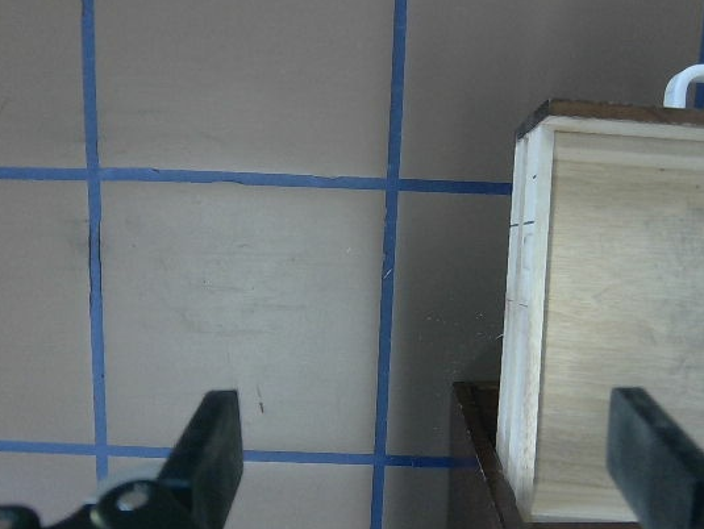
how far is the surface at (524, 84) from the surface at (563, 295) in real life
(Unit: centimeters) I get 18.1 cm.
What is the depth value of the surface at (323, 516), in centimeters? About 54.8 cm.
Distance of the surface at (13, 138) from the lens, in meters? About 0.498 m.
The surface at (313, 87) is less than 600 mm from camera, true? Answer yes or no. yes
